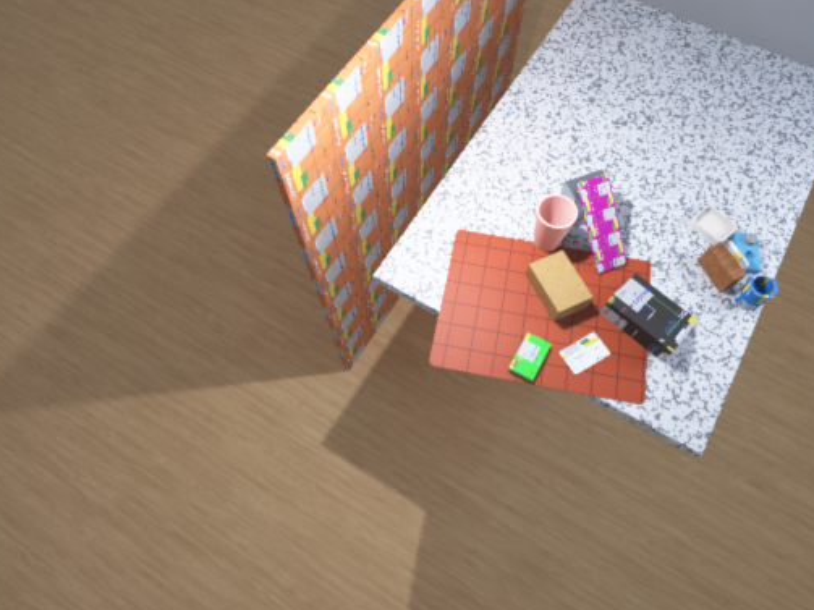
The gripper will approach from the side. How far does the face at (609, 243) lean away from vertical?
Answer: About 53 degrees.
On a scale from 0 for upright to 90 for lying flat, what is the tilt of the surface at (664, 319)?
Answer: About 67 degrees.
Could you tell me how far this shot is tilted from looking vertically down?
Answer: About 26 degrees.
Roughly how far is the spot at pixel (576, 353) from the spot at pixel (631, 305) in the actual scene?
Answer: About 14 cm.
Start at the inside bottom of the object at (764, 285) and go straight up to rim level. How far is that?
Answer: About 6 cm.
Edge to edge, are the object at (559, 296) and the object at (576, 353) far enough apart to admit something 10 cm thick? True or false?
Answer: False.
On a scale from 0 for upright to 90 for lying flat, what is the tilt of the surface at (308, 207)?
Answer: About 0 degrees.
